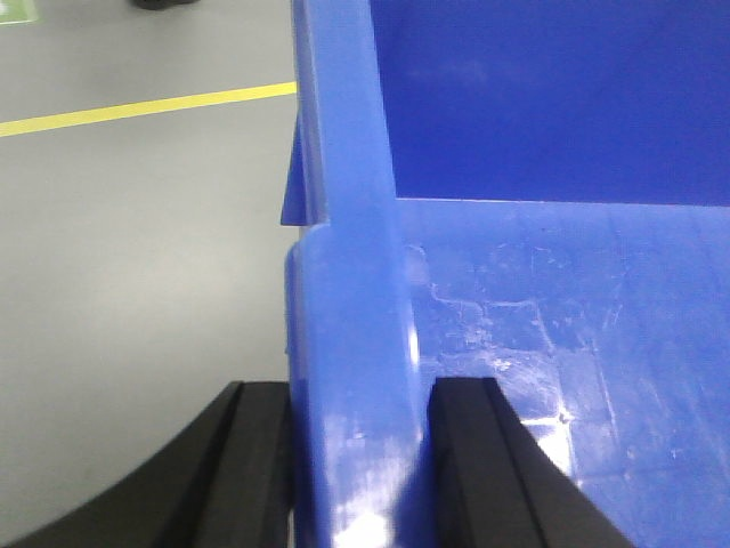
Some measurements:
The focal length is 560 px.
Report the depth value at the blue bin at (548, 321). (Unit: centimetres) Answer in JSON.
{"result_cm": 31.1}
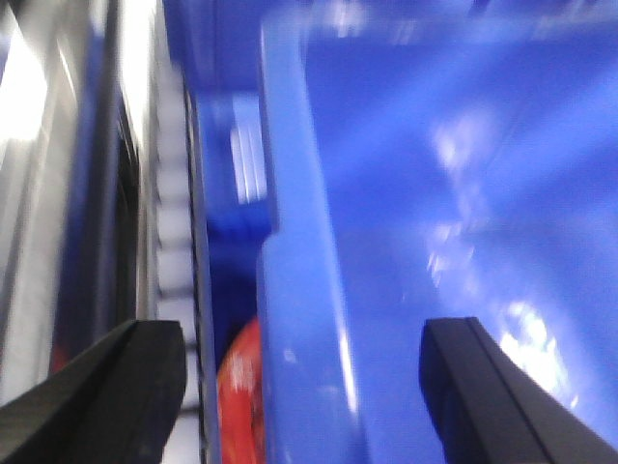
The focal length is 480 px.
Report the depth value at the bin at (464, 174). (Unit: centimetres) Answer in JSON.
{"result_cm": 33.6}
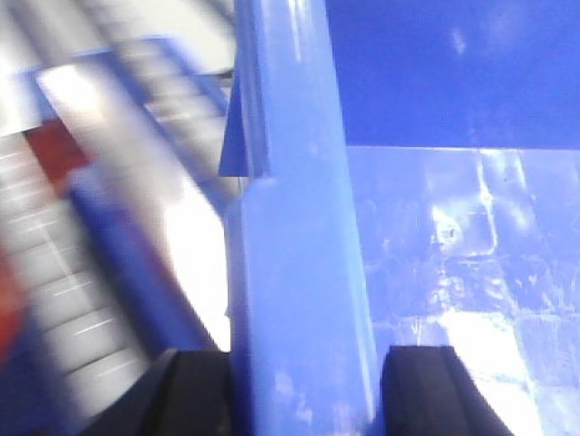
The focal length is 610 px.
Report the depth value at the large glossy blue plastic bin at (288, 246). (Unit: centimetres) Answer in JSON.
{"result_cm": 11.0}
